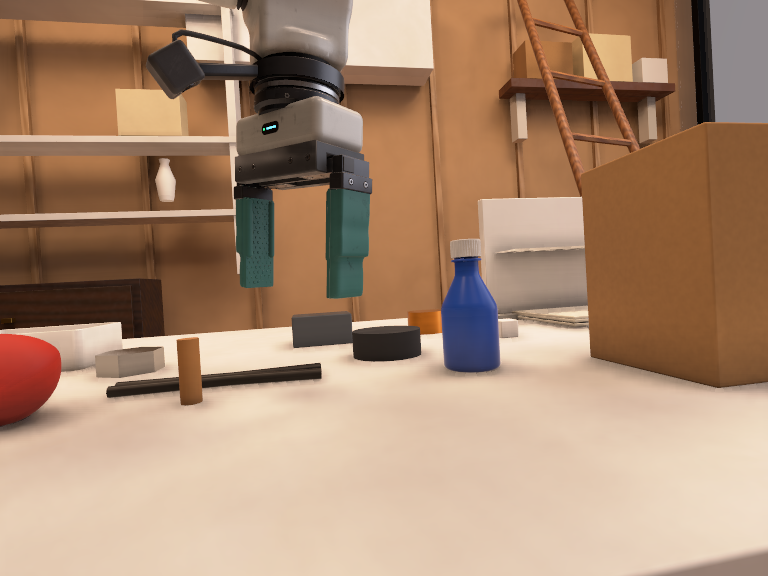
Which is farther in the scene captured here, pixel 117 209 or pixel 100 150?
pixel 117 209

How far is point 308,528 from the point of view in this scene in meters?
0.146

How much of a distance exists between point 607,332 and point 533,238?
1.531ft

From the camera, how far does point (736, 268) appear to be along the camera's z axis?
0.283 meters

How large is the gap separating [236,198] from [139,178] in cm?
227.5

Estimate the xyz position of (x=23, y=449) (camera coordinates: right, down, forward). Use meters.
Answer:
(-0.209, 0.094, 0.242)

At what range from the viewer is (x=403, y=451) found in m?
0.207

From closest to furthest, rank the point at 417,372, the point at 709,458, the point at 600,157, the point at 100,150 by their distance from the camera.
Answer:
1. the point at 709,458
2. the point at 417,372
3. the point at 100,150
4. the point at 600,157

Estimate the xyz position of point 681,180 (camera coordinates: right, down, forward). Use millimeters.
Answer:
(213, -77, 298)

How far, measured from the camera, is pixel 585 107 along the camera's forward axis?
2699mm

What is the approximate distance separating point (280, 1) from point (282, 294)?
2149 millimetres

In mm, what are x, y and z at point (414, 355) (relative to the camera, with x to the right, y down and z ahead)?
(34, 75, 463)

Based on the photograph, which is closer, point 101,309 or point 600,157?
point 101,309

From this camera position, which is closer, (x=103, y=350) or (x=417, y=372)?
(x=417, y=372)

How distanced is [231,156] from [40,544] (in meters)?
2.104

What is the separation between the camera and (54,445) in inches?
9.67

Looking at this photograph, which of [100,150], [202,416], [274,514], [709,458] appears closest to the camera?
[274,514]

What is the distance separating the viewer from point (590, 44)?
221.6cm

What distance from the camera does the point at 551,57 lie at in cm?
243.6

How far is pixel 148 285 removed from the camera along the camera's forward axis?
6.409ft

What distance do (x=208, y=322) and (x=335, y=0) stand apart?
223.2 cm

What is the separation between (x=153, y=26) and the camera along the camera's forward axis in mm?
2234

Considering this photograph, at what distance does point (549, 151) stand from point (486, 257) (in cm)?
219.6
